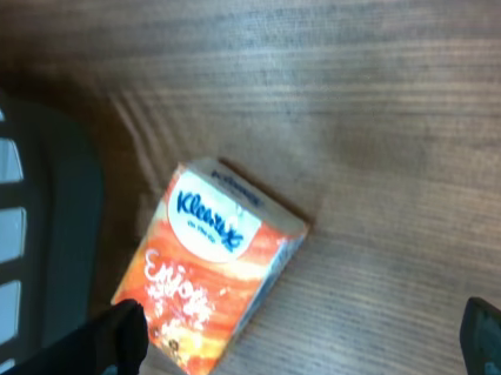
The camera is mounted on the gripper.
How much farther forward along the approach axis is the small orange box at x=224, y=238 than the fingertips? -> 4.4 centimeters.
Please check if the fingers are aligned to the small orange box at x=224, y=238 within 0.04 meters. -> Yes.
